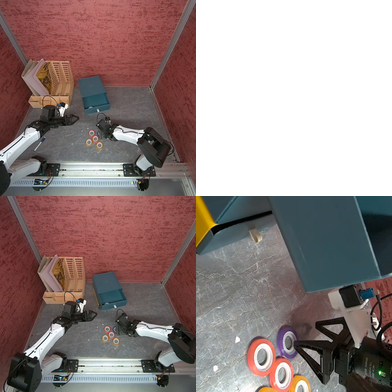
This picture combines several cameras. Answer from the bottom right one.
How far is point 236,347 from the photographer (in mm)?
249

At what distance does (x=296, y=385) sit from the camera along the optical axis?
0.319m

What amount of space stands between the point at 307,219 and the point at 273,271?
0.748ft

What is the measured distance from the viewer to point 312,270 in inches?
5.48

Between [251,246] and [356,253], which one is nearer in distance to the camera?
[356,253]

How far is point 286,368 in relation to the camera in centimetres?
31.0

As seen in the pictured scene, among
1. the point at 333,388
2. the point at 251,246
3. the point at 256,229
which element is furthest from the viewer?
the point at 333,388

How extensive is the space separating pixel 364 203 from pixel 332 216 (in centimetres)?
18.2

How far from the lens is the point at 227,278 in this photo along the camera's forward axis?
258 mm

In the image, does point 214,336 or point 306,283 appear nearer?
point 306,283

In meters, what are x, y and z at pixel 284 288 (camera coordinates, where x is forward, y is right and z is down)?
(0.358, -0.023, -0.011)

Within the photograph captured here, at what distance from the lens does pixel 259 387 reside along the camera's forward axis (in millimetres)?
266

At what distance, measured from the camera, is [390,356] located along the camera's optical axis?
0.271 meters

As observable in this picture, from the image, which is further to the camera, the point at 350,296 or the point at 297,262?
the point at 350,296

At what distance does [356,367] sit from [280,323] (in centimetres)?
14.1

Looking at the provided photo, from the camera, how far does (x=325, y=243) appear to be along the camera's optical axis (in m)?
0.124

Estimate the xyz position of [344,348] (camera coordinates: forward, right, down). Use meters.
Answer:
(0.278, 0.074, 0.078)

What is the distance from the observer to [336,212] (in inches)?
4.37

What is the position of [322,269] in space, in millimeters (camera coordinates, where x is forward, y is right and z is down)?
(134, 21, -18)

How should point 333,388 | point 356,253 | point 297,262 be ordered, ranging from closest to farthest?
1. point 356,253
2. point 297,262
3. point 333,388

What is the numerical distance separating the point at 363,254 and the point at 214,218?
15.1cm

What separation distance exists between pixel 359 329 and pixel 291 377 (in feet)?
0.464

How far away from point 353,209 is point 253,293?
0.727ft
